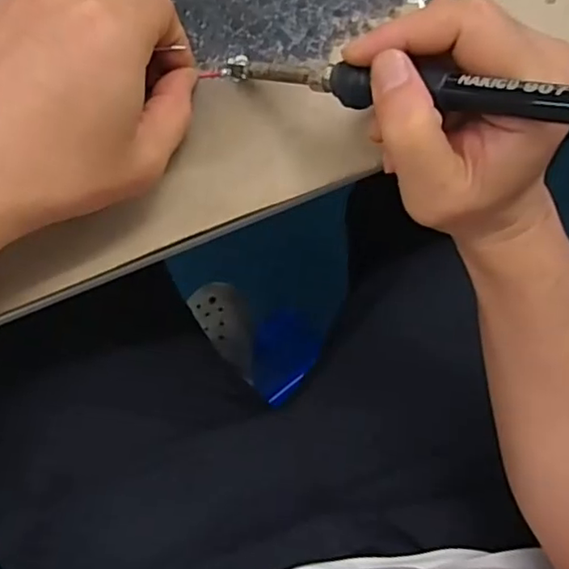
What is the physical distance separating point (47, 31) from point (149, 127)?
0.054 meters

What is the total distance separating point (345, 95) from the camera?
25.0 centimetres

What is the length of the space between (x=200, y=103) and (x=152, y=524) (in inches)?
11.47

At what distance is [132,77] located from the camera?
218 mm

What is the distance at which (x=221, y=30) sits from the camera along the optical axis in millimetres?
300

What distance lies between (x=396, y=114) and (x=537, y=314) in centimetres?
13.3

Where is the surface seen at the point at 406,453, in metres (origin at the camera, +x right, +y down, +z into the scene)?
(0.087, 0.121, 0.436)

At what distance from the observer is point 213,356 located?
1.536 feet

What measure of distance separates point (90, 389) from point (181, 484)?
94 mm

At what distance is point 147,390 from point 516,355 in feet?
0.860

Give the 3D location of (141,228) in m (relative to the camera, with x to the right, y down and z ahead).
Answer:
(-0.068, -0.027, 0.285)

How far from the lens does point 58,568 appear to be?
0.398 m

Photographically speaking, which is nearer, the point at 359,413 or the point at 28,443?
the point at 28,443

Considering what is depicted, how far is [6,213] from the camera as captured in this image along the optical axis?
21.4 cm

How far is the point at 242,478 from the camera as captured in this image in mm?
444

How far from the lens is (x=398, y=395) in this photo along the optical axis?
0.448 meters

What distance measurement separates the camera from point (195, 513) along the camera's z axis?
432 mm

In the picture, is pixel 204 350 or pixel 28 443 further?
pixel 204 350

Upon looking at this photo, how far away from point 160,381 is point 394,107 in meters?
0.302

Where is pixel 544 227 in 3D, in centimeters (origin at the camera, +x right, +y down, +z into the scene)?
(12.4, -2.7, 28.4)
